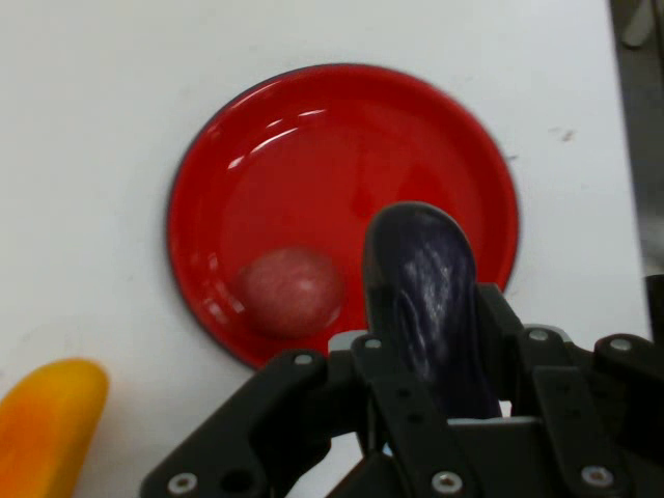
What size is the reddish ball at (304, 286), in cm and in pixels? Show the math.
True size ≈ 6.3 cm
Edge pixels: (247, 313), (337, 272)
Size in the image = √((337 - 247)² + (313 - 272)²) = 99 px
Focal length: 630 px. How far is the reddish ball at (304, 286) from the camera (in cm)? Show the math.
Distance from the camera = focal length × true size / size in the image = 630 × 6.3 / 99 = 40.1 cm
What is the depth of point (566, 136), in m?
0.486
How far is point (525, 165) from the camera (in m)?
0.477
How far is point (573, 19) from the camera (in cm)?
52.6
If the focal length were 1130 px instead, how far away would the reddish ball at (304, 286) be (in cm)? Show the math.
Distance from the camera = focal length × true size / size in the image = 1130 × 6.3 / 99 = 71.9 cm
